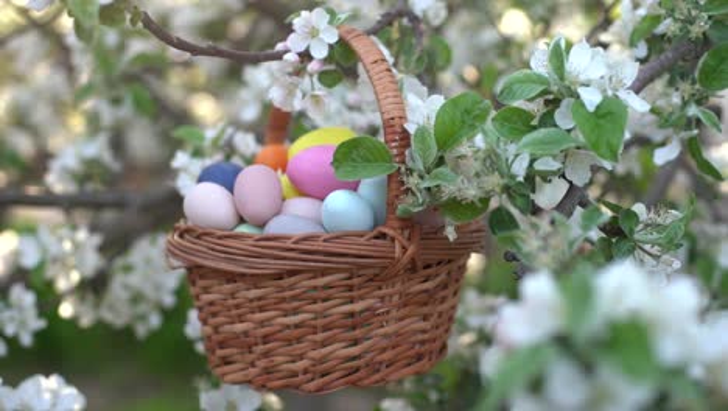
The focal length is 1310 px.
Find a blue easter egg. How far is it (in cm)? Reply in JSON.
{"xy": [221, 175], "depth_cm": 109.3}
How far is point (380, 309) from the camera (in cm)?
100.9
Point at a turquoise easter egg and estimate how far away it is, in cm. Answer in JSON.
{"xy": [346, 212], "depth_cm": 99.2}
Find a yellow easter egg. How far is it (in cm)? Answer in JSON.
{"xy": [319, 139], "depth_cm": 109.3}
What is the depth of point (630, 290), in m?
0.75
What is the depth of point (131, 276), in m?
1.43
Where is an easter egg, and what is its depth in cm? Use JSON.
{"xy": [316, 173], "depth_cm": 105.1}
